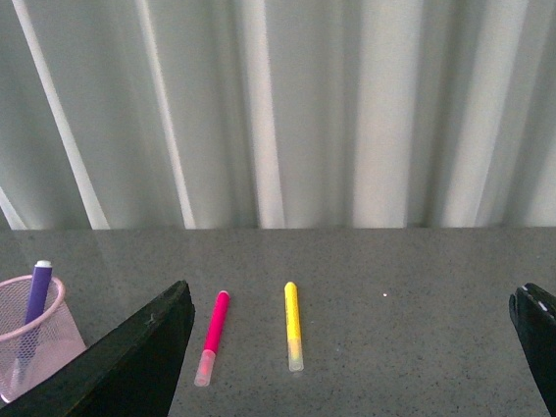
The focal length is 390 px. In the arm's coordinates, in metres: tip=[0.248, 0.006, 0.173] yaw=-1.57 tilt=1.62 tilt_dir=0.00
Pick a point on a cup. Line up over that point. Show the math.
Cup: at (30, 336)
Spot straight below the gripper: below the image
Offset right in the image ≈ -0.264 m
Offset up in the image ≈ 0.173 m
Image right, in the arm's axes = (cos(yaw), sin(yaw)) = (cos(-1.57), sin(-1.57)) = (0.001, -1.000)
Image up, in the arm's axes = (-sin(yaw), cos(yaw)) = (1.000, 0.001)
Move = offset right · image right + offset up · image up = -0.264 · (0.001, -1.000) + 0.173 · (1.000, 0.001) = (0.173, 0.264) m
New position = tip + move = (0.248, 0.006) + (0.173, 0.264) = (0.421, 0.270) m
Distance to move = √(0.173² + 0.264²) = 0.316 m
Lined up before the move (within 0.02 m)? 0.316 ≥ 0.02, so no
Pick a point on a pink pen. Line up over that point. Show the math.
Pink pen: at (214, 336)
Spot straight below the gripper: below the image
Offset right in the image ≈ -0.130 m
Offset up in the image ≈ 0.251 m
Image right, in the arm's axes = (cos(yaw), sin(yaw)) = (cos(-1.57), sin(-1.57)) = (0.001, -1.000)
Image up, in the arm's axes = (-sin(yaw), cos(yaw)) = (1.000, 0.001)
Move = offset right · image right + offset up · image up = -0.130 · (0.001, -1.000) + 0.251 · (1.000, 0.001) = (0.251, 0.130) m
New position = tip + move = (0.248, 0.006) + (0.251, 0.130) = (0.499, 0.136) m
Distance to move = √(0.251² + 0.130²) = 0.283 m
Lined up before the move (within 0.02 m)? 0.283 ≥ 0.02, so no
